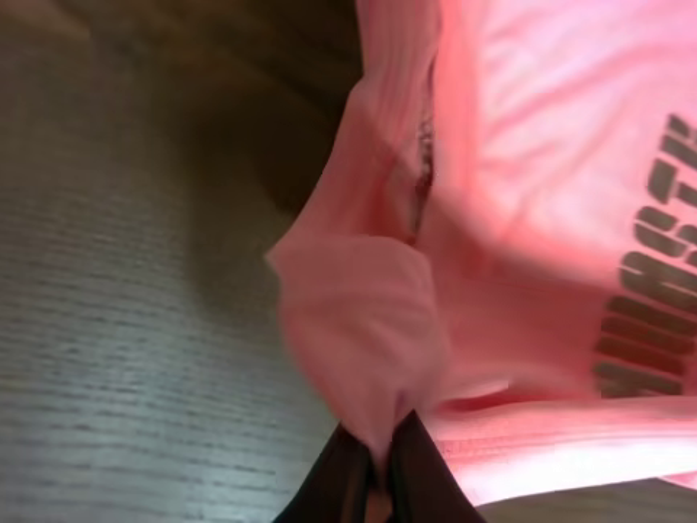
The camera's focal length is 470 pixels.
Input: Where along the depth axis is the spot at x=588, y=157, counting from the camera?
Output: approximately 21.0 centimeters
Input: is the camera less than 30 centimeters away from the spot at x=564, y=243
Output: yes
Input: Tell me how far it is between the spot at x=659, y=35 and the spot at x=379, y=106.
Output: approximately 14.9 centimeters
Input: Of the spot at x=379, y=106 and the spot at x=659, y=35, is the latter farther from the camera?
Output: yes
